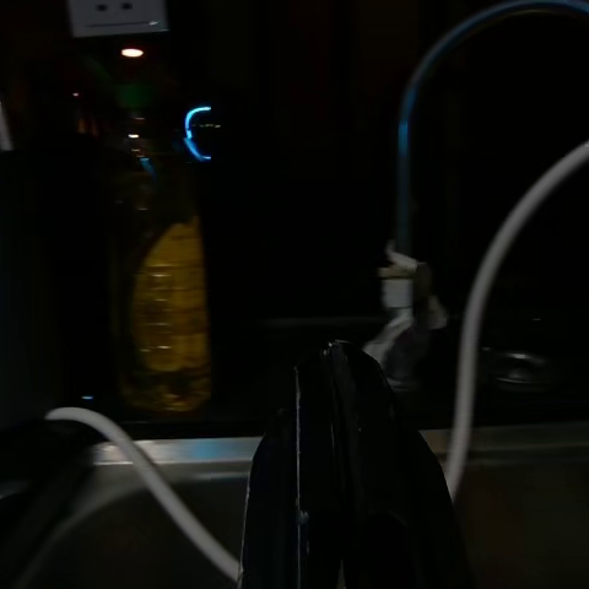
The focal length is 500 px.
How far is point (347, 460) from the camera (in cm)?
7.3
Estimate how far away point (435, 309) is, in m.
0.369
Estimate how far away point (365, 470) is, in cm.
7.0
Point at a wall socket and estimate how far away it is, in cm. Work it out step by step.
Position in the image: (95, 21)
Edge pixels: (70, 18), (166, 18)
Size in the image = 166 - 70 = 96 px
True size ≈ 7.9 cm
Distance from the camera = focal length * true size / size in the image = 500 * 7.9 / 96 = 41.1 cm
